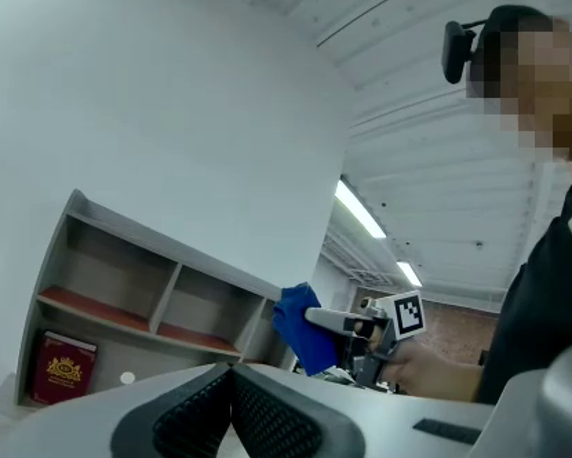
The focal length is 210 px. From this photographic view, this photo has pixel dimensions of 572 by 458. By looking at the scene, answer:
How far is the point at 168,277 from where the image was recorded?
0.489 meters

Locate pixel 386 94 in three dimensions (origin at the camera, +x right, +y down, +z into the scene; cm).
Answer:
(80.0, -102.1, 149.3)

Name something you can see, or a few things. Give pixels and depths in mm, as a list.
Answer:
- cloth (302, 324): 299 mm

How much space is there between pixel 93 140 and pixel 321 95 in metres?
1.211

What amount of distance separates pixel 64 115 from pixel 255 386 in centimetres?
81.5

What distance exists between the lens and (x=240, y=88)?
0.816 meters

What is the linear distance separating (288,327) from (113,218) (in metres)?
0.540

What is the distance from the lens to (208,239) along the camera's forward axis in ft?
2.192

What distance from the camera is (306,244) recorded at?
1002 mm

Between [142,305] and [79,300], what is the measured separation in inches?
7.51

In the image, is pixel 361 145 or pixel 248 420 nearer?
pixel 248 420

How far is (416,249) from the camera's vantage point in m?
3.517

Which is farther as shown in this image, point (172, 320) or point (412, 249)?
point (412, 249)

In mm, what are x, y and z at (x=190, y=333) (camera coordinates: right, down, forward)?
(-295, 335, 564)

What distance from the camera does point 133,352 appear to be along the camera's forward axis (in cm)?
45.0

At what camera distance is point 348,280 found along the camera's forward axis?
5.897 m

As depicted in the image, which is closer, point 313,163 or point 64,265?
point 64,265

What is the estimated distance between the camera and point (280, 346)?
814mm
